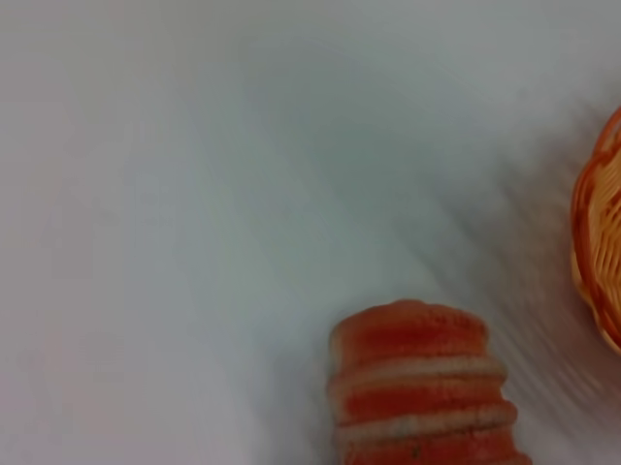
(1) Depth of point x=211, y=66 from the viewer?
1: 1113 mm
2: 420 mm
3: 684 mm
4: 258 mm
Solution: 4
(2) Need to know if point x=549, y=55 is further from the camera than point x=170, y=279.
1: Yes
2: No
Solution: 1
(3) Please tell me the depth of point x=310, y=264 as seen from the camera.
1: 121 mm
2: 231 mm
Solution: 2
(4) Estimate the distance that separates point x=170, y=279 and point x=310, y=264.
1: 53 mm
2: 87 mm
Solution: 1
